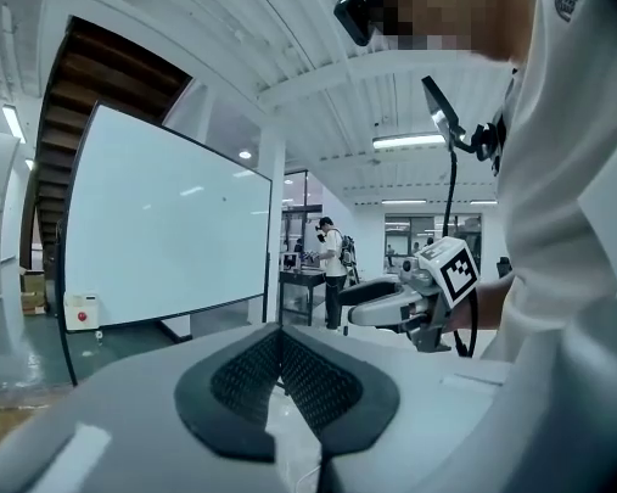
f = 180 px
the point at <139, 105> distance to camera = 3.6 ft
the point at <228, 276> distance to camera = 3.4 ft
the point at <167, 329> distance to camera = 4.3 ft
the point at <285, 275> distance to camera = 7.9 ft
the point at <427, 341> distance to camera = 0.8 ft
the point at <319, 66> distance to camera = 4.4 ft
